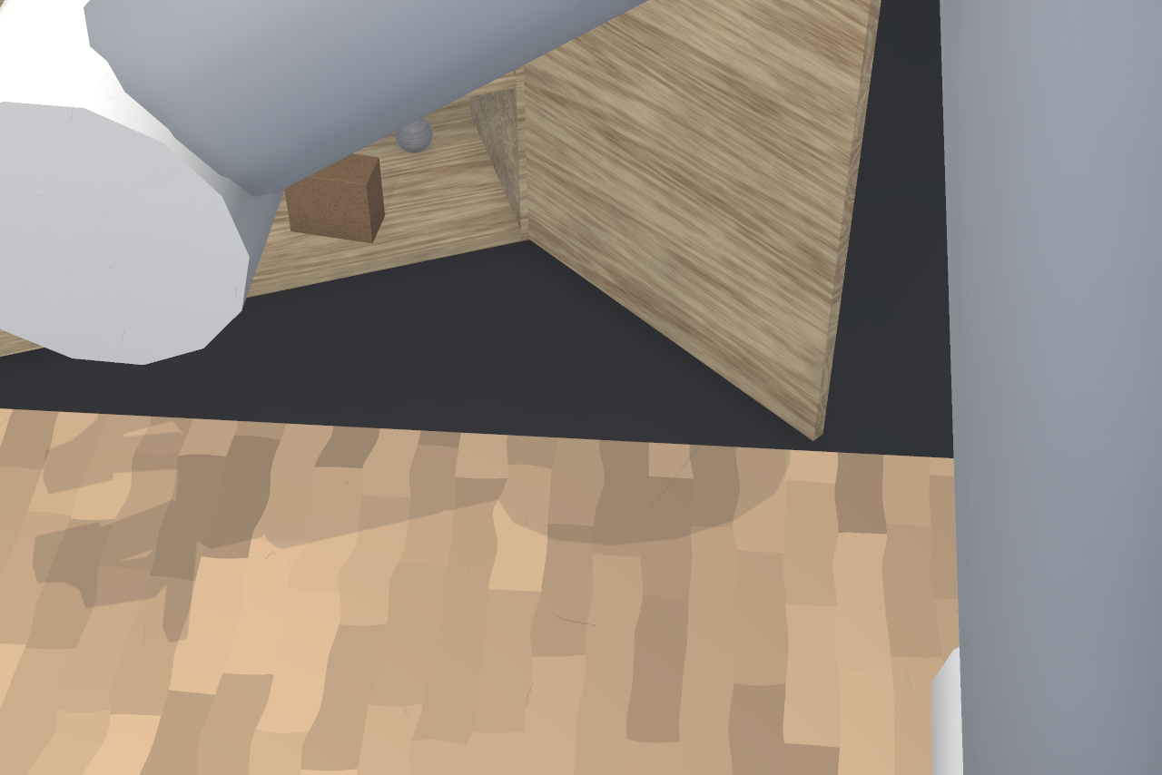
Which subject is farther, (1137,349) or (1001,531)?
(1001,531)

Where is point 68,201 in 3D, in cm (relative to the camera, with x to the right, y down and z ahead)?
(-12.8, -4.7, 46.7)

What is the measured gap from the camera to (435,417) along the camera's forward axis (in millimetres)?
1838

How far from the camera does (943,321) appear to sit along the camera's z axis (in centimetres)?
193.0

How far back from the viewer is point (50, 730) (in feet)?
2.581

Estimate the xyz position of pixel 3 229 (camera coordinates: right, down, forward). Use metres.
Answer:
(-0.147, -0.040, 0.477)

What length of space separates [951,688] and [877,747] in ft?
0.608

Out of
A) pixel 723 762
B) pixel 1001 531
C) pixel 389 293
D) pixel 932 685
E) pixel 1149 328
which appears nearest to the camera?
pixel 1149 328

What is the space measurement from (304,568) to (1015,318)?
505 millimetres

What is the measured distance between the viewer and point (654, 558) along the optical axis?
33.46 inches

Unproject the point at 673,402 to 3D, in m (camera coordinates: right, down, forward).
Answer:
(0.091, 0.015, 1.851)

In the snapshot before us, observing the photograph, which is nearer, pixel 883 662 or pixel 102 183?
pixel 102 183

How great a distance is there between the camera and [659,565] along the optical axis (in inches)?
33.35

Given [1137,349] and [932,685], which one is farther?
[932,685]

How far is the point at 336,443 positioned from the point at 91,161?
17.74 inches

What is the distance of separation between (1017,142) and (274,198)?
21.3cm

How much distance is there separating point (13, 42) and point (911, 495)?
522 millimetres

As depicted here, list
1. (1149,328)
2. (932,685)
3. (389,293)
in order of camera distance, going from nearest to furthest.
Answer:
(1149,328), (932,685), (389,293)

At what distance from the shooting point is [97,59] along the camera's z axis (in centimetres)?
45.8

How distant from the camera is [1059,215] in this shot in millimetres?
374

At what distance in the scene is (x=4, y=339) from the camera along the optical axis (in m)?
1.881

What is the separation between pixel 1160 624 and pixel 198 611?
0.483 m

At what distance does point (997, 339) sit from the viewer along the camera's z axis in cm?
41.1
